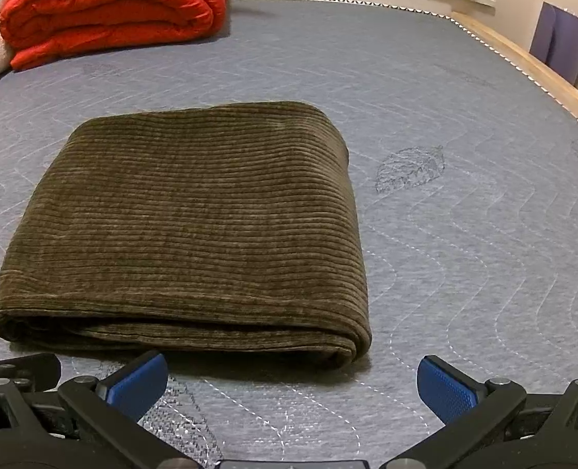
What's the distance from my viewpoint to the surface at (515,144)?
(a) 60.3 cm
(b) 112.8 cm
a
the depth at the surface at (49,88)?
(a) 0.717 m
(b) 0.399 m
a
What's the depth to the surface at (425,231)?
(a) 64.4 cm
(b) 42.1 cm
b
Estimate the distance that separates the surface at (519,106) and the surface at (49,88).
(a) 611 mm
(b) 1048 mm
b
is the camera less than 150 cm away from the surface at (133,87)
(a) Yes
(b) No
a
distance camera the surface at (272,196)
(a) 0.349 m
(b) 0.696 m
a
